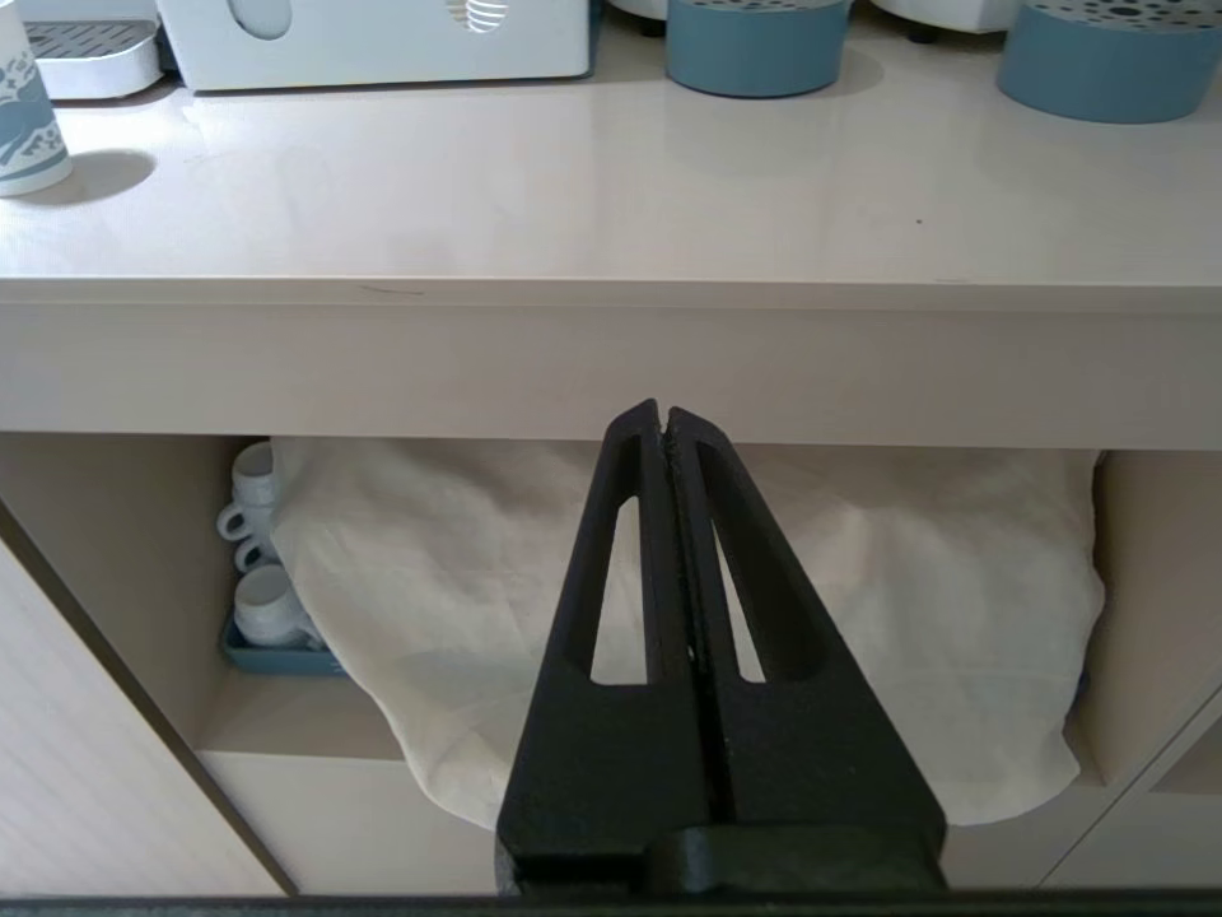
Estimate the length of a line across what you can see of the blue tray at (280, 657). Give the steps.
Actual size ~ 11.2 cm
Edges: (221, 637), (333, 676)
Apparent size = sqrt((333 - 221)**2 + (676 - 637)**2) = 119 px
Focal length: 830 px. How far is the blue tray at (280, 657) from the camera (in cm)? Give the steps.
Distance from the camera = focal length * actual size / apparent size = 830 * 11.2 / 119 = 78.1 cm
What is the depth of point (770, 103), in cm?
52.8
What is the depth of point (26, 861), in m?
0.91
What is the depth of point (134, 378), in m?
0.44
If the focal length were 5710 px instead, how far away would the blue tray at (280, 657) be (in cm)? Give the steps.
Distance from the camera = focal length * actual size / apparent size = 5710 * 11.2 / 119 = 537.4 cm
